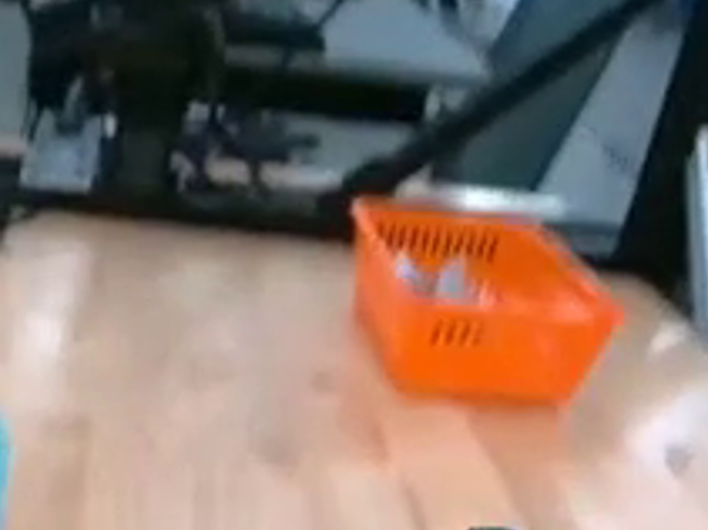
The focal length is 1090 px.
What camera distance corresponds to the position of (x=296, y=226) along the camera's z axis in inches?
29.99

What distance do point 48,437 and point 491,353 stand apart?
0.749 ft

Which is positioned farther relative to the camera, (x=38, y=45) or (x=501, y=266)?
(x=501, y=266)

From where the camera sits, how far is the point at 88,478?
43.5 cm

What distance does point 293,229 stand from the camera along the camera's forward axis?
29.97 inches

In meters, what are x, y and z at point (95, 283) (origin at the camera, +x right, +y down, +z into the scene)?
(-0.150, 0.010, 0.626)

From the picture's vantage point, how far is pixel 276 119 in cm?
106.8

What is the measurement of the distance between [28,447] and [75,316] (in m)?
0.143

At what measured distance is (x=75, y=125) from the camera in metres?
0.846

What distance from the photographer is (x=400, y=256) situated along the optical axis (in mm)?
685

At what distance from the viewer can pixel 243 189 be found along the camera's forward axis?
30.52 inches

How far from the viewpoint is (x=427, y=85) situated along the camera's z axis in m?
1.094

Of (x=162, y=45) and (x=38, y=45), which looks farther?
(x=162, y=45)

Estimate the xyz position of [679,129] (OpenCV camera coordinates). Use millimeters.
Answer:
(203, -86, 791)

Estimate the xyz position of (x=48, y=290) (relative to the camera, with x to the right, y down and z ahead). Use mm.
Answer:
(-172, 13, 602)

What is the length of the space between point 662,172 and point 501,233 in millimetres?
164

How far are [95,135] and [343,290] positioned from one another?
0.885ft

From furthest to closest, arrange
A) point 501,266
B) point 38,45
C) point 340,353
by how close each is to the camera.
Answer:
point 501,266, point 340,353, point 38,45

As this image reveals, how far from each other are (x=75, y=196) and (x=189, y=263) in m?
0.109

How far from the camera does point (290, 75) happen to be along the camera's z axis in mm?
1049

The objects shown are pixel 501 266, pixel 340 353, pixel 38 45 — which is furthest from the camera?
pixel 501 266

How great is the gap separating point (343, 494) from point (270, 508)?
1.44 inches

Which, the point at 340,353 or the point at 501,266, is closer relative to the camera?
the point at 340,353
